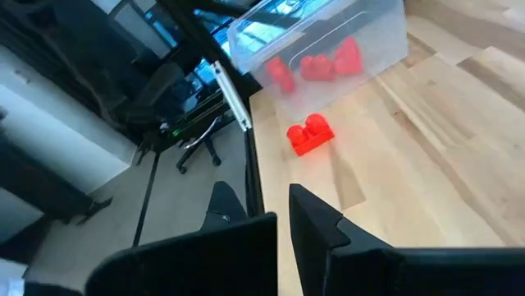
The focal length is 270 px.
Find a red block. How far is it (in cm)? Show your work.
Position in the image: (307, 138)
Endpoints: (291, 144), (327, 123)
Size in the image = sqrt((327 - 291)**2 + (144 - 123)**2) = 42 px
Actual size ~ 5.9 cm
Distance from the camera = focal length * actual size / size in the image = 270 * 5.9 / 42 = 37.9 cm
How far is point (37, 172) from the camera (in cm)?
235.2
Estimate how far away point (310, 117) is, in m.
0.39
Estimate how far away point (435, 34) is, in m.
0.41
